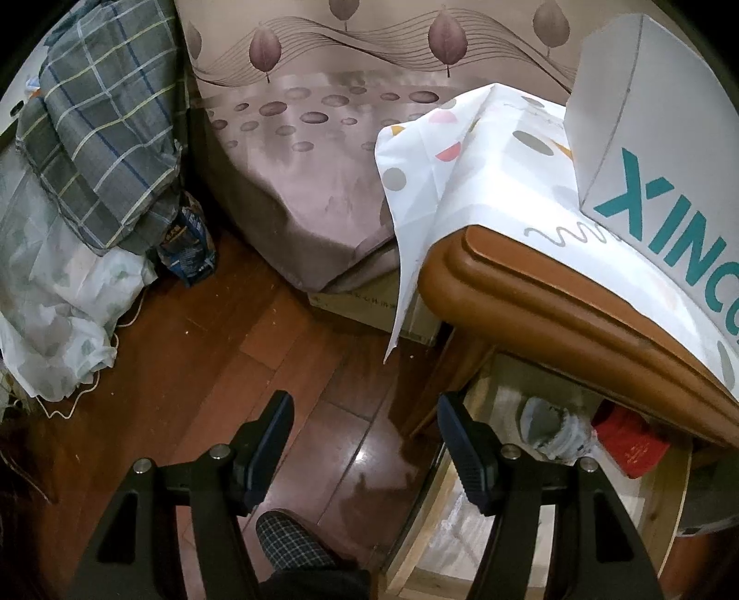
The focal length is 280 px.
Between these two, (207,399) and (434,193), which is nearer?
(434,193)

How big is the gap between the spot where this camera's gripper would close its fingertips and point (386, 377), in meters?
0.460

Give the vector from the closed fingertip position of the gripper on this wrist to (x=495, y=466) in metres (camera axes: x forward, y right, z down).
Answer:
(-0.064, 0.037, 0.007)

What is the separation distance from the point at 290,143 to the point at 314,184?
3.49 inches

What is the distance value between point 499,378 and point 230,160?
22.18 inches

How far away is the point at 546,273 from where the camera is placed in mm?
82

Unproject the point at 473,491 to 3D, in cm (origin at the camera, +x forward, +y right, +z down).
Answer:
(6.8, 3.2, 5.1)

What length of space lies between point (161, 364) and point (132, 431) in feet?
0.662

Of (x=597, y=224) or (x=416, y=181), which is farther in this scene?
(x=416, y=181)

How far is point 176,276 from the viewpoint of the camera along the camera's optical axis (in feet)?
2.424

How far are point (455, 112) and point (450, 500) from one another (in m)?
0.450

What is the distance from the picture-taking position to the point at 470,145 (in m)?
0.147

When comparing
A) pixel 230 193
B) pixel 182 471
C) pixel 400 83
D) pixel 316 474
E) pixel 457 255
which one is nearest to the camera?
pixel 182 471

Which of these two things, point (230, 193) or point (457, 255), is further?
point (230, 193)

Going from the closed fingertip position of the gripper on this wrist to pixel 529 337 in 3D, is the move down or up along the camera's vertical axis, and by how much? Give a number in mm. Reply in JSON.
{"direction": "up", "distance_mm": 28}

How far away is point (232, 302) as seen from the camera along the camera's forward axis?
2.238 ft

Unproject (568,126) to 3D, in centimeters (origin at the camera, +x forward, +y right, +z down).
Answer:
(16.5, 18.9, -17.8)

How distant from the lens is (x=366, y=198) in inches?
16.53

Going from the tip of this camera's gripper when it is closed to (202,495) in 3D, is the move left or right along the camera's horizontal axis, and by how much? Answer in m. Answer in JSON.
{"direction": "left", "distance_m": 0.041}

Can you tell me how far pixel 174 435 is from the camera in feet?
1.640

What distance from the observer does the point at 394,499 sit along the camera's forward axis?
452 millimetres

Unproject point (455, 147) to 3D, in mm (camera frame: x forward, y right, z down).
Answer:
(300, 114, -215)

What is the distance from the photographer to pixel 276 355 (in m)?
0.605

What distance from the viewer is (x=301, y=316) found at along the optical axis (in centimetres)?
65.6

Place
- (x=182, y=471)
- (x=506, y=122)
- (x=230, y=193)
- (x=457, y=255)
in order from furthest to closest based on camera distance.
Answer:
(x=230, y=193) → (x=506, y=122) → (x=457, y=255) → (x=182, y=471)

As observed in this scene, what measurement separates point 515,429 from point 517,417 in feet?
0.044

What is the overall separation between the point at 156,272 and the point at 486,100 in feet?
2.998
